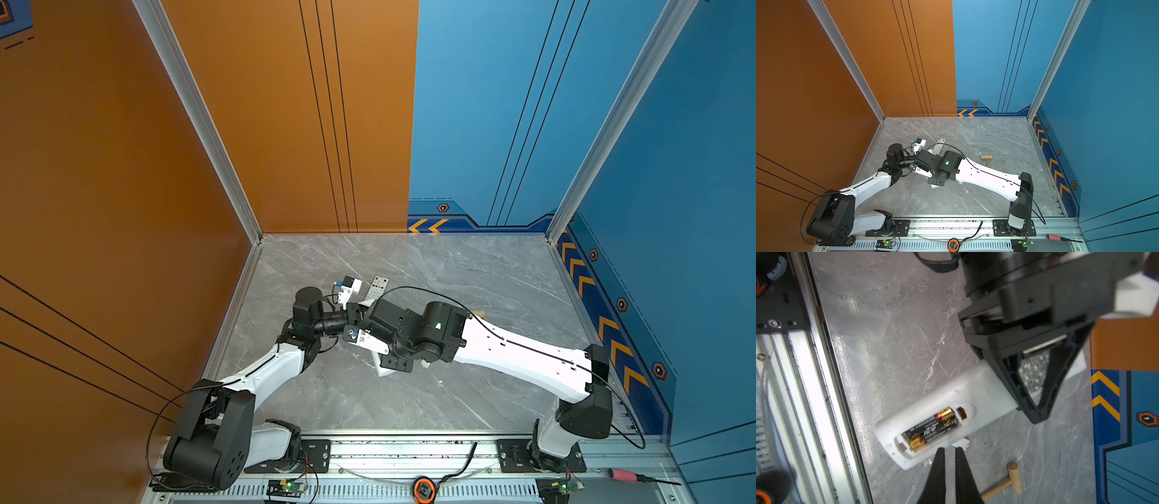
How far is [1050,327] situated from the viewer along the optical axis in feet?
0.263

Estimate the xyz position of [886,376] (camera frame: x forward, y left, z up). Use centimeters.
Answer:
(27.5, 13.0, -0.5)

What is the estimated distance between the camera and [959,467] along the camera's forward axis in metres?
0.074

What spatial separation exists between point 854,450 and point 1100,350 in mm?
750

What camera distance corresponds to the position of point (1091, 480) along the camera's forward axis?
529mm

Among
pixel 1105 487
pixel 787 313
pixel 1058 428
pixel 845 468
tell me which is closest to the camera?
pixel 787 313

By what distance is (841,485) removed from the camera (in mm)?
262

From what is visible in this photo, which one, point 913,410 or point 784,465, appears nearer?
point 913,410

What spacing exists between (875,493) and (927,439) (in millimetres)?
271

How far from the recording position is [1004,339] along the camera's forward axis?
0.079 metres

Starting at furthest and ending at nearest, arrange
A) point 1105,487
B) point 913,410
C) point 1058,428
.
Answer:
point 1105,487 → point 1058,428 → point 913,410

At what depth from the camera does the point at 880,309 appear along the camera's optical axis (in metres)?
0.265

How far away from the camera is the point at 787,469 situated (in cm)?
23.3

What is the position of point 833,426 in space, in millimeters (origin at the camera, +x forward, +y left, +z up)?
(255, 216, -89)

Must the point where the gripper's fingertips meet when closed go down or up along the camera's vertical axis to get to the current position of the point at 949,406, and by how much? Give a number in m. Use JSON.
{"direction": "up", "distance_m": 0.027}

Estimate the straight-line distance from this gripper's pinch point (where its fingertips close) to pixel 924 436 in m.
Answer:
0.033

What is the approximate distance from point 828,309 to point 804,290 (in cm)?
3.8

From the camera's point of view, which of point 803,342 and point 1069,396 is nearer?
point 803,342

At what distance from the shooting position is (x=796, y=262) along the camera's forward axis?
8.76 inches

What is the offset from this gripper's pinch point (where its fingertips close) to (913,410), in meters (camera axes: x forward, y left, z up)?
(0.018, 0.031, 0.024)

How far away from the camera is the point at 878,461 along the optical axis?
0.918ft

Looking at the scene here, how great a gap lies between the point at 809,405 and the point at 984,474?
0.400 m

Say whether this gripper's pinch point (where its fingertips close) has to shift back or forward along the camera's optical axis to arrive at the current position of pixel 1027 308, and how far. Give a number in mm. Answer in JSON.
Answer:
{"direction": "back", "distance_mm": 38}

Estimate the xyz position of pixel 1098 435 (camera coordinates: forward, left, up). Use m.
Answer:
(0.529, -0.548, -0.216)

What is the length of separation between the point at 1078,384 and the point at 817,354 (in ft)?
2.262

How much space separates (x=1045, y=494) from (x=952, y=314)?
1.902 feet
